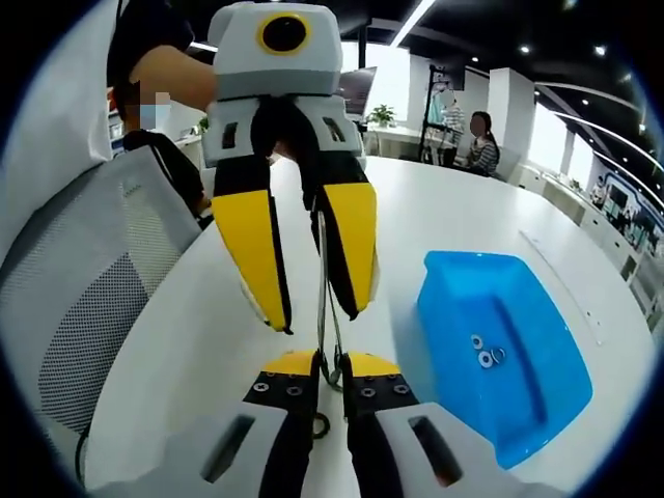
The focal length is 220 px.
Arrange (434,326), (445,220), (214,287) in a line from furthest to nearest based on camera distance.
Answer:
(445,220), (214,287), (434,326)

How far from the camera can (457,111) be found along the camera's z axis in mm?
1422

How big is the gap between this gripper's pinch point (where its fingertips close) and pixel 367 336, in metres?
0.04

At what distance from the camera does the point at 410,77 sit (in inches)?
117.78

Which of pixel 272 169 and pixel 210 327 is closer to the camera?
pixel 210 327

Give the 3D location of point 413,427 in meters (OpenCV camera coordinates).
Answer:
(0.025, 0.055, 0.050)

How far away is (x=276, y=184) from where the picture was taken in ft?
1.42

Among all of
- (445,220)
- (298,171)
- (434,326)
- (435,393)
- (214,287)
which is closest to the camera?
(435,393)

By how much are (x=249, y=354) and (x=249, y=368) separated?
12 mm

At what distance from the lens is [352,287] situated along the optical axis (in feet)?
0.24

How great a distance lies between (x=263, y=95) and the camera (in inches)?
3.97

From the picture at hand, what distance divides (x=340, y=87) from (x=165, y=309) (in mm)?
1048

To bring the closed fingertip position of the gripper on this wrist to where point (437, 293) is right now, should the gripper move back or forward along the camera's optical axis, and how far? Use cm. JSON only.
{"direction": "forward", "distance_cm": 2.0}

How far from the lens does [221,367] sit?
0.425 ft

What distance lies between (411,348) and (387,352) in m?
0.02

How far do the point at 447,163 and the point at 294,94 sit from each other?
91.12 inches

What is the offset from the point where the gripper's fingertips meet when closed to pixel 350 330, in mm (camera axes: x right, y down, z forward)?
(9, -1, 40)

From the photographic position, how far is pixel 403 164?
0.64 metres

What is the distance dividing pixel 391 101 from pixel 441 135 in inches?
93.71

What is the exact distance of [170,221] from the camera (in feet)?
0.77

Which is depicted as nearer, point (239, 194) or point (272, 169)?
point (239, 194)

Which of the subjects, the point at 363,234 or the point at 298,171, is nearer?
the point at 363,234

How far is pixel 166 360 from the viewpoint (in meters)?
0.12

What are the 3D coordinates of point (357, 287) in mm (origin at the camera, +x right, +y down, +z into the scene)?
(8, 12, 74)

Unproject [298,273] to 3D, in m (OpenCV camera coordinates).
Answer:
(-0.035, 0.020, 0.218)

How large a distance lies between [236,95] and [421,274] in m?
0.23

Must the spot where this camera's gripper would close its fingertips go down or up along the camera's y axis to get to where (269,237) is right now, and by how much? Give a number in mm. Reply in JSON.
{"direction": "up", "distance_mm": 67}
